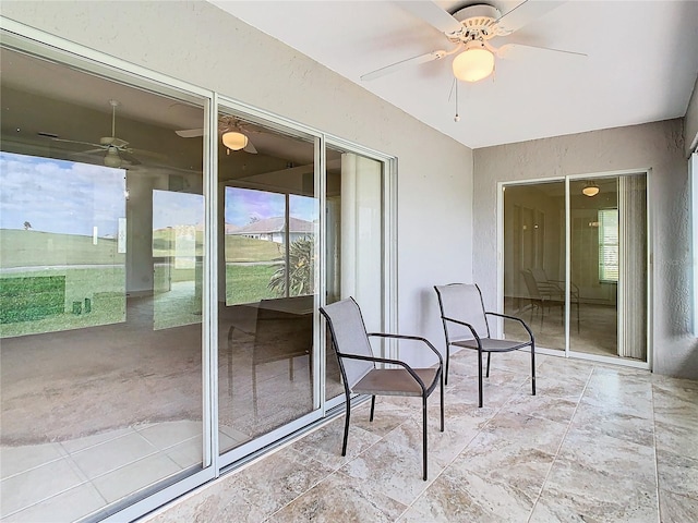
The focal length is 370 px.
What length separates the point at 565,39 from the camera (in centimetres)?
228

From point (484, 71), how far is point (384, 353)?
236 centimetres

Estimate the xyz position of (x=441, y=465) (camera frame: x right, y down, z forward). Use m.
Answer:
(0.53, 1.18, 2.13)

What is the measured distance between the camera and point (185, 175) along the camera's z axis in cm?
457

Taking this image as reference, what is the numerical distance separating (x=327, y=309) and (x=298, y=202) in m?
1.05

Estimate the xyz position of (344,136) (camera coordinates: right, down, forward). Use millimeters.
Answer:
(-38, -971, 2863)

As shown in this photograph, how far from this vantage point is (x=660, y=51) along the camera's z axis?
2408 millimetres

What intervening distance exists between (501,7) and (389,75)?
960mm

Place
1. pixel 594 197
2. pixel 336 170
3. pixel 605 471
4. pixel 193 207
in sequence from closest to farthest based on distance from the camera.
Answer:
1. pixel 605 471
2. pixel 336 170
3. pixel 193 207
4. pixel 594 197

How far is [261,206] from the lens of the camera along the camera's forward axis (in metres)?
3.48

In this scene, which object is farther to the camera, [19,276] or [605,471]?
[19,276]

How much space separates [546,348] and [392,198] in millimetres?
2800

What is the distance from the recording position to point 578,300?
436cm

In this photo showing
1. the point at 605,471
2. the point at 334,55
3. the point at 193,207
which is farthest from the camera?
the point at 193,207

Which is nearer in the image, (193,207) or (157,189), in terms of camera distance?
(193,207)

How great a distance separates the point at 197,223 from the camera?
2701 millimetres

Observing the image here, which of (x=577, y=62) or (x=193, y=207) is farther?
(x=193, y=207)

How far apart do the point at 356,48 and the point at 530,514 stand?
279cm

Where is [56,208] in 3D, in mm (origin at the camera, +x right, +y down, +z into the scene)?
(-3750, -677, 4715)

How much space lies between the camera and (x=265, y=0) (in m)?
1.93

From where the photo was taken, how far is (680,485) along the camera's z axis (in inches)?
77.1

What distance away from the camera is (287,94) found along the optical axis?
7.84 feet

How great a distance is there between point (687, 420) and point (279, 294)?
3242 mm
